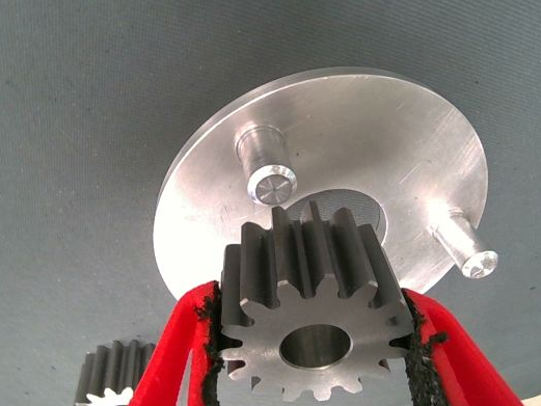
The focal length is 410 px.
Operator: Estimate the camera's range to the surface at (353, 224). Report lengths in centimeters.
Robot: 9
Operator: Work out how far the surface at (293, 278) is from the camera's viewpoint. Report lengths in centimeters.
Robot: 8
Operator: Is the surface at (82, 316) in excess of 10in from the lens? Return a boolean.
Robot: false
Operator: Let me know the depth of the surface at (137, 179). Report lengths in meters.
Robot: 0.14
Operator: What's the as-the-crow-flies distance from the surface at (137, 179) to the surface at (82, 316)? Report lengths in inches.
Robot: 3
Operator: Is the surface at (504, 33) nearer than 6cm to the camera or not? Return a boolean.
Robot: false
